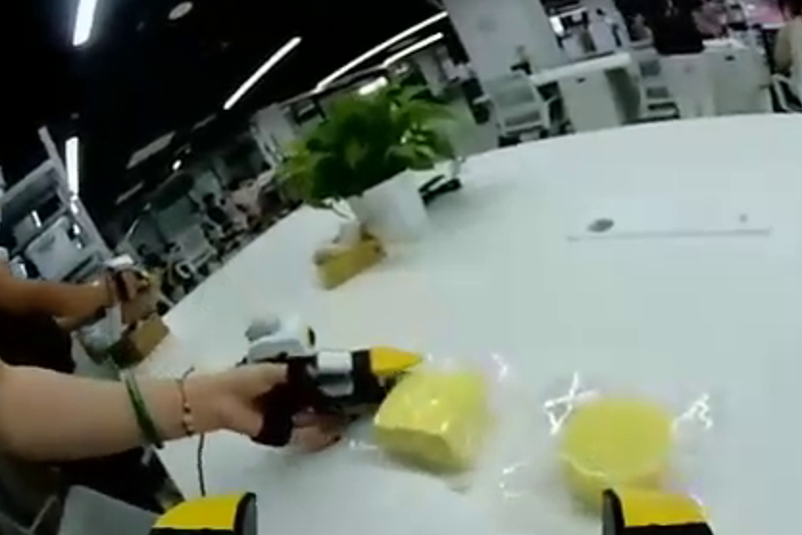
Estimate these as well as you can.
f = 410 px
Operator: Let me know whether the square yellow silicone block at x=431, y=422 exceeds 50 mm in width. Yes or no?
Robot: Yes
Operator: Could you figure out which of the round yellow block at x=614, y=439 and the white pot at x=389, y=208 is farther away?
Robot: The white pot
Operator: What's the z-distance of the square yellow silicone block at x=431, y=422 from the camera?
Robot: 319 mm
